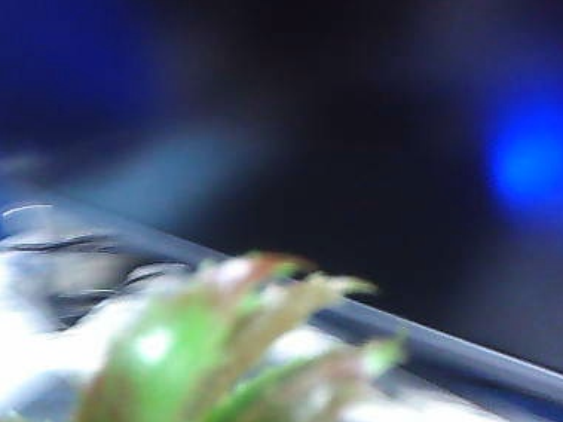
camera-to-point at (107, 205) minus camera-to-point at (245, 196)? 9.3 centimetres
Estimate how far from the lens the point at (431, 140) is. 28.7 centimetres
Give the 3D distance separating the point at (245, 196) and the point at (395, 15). 14.1 centimetres
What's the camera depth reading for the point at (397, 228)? 32.1 centimetres
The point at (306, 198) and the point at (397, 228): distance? 5.1 centimetres
